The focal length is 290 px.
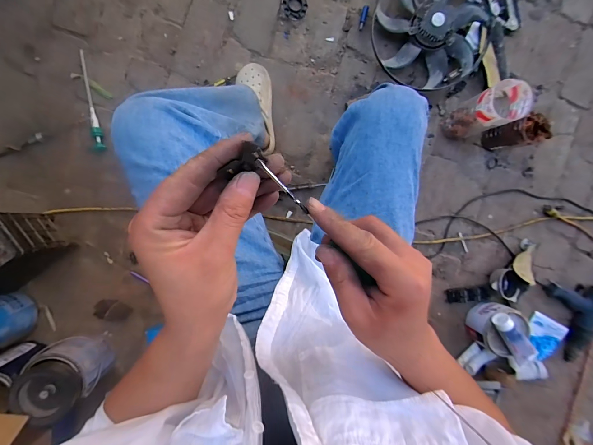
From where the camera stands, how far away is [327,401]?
9.40 inches

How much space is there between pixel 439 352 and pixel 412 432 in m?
0.07

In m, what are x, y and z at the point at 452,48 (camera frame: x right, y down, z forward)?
(0.469, -0.523, 0.880)

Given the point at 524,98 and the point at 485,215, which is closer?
the point at 524,98

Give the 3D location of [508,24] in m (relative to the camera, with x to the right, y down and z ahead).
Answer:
(0.666, -0.621, 0.919)

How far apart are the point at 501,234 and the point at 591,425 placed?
76.4 cm

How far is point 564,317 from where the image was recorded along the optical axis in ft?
3.27

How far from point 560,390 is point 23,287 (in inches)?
70.70

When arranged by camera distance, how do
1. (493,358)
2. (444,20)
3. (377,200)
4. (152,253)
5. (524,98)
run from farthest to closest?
(493,358) → (444,20) → (524,98) → (377,200) → (152,253)

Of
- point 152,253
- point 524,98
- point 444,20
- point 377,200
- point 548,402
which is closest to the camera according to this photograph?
point 152,253

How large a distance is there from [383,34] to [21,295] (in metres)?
1.33

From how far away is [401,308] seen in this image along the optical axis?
193mm

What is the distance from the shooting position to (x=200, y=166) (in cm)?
17.1

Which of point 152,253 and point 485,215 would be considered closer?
point 152,253

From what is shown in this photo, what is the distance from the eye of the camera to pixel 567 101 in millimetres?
973

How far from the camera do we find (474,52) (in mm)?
883

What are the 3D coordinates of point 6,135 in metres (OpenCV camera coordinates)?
(-0.822, -0.246, 0.834)

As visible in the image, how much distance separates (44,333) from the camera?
0.87 metres

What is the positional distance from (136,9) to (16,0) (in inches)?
12.28

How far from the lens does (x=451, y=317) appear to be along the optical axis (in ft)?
3.15

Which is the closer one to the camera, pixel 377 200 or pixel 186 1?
pixel 377 200

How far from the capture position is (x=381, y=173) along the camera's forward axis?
0.42m

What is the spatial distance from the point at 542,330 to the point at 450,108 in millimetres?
801
